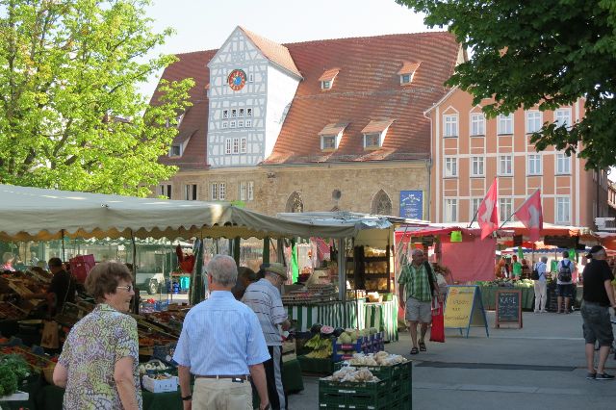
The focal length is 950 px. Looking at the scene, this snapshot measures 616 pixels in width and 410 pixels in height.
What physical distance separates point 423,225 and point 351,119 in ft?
133

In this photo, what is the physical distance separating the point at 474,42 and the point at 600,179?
49.0m

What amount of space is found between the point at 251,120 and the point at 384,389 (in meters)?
52.3

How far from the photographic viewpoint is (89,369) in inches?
194

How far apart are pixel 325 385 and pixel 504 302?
1467 centimetres

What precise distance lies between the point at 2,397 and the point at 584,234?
24.0 m

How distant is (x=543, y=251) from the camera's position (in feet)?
157

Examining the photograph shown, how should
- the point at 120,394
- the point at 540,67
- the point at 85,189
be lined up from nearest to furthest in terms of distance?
the point at 120,394, the point at 540,67, the point at 85,189

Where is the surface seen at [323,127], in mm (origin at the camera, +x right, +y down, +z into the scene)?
(1021, -4979, 61156)

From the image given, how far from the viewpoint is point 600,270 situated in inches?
493

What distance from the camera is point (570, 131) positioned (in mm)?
15695

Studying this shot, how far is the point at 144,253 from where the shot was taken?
4131cm

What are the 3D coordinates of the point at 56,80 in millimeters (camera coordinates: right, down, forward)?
(-8227, -4074, 31109)

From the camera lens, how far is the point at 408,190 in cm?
5612

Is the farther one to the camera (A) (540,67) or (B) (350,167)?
(B) (350,167)

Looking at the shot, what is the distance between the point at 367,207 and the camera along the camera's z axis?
5766cm

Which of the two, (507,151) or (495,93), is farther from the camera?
(507,151)

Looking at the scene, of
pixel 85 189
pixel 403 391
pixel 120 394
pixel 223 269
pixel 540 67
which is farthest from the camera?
pixel 85 189

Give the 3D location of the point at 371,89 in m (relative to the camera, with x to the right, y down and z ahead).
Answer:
(4.09, -7.52, 61.72)

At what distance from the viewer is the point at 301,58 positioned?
2623 inches

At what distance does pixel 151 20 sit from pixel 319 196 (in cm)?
2727

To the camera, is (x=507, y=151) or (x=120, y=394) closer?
(x=120, y=394)

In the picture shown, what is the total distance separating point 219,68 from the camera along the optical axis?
200ft
